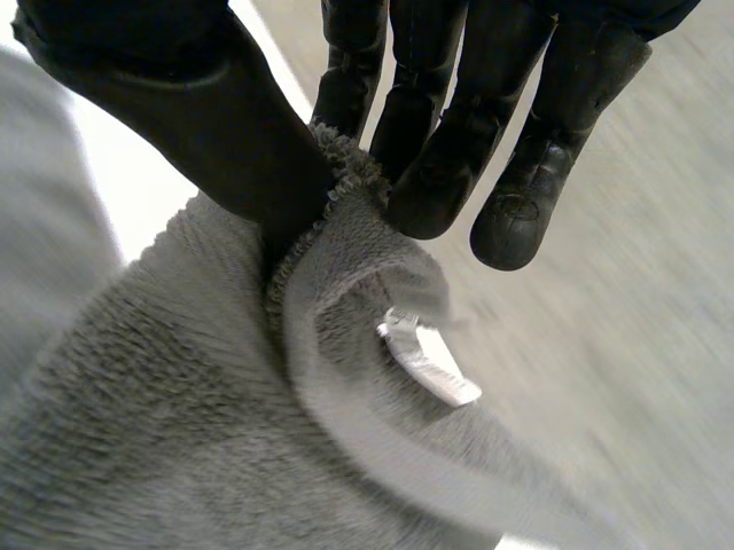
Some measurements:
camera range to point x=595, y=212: 537 mm.
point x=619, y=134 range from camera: 525 mm.
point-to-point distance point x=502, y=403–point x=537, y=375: 60 mm.
